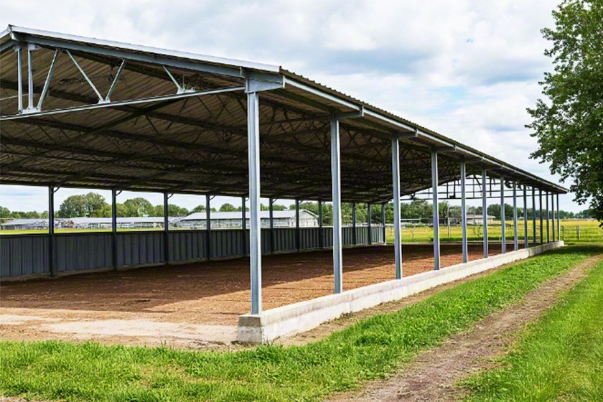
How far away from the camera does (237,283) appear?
1781cm

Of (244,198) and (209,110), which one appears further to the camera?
(244,198)

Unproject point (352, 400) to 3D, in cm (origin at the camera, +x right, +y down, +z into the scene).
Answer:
(51, 200, 622)

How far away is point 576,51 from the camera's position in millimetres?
31484

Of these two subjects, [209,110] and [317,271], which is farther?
[317,271]

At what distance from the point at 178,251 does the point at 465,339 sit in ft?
68.0

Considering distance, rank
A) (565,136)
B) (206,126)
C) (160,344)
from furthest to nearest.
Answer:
(565,136), (206,126), (160,344)

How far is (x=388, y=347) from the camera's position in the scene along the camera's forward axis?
8.37 meters

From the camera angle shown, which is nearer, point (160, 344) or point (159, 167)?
point (160, 344)

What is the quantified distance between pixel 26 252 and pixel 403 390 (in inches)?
716

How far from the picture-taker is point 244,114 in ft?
54.9

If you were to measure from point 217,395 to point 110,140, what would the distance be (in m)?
14.2

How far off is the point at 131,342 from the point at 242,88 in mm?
4253

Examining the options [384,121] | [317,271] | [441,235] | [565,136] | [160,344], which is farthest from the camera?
[441,235]

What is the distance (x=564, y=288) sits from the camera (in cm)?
1508

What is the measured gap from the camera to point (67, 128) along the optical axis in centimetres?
1647

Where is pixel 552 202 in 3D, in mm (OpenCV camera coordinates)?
(16879, 72, 41906)

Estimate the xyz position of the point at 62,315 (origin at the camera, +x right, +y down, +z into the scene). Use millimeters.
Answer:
(-4655, 2233, 12148)

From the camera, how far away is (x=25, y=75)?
43.6 ft

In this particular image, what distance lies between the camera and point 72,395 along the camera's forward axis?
6.43 m

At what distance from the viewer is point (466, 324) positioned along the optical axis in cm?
1033

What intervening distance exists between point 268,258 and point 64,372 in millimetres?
23515

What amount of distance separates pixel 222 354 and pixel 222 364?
532 millimetres
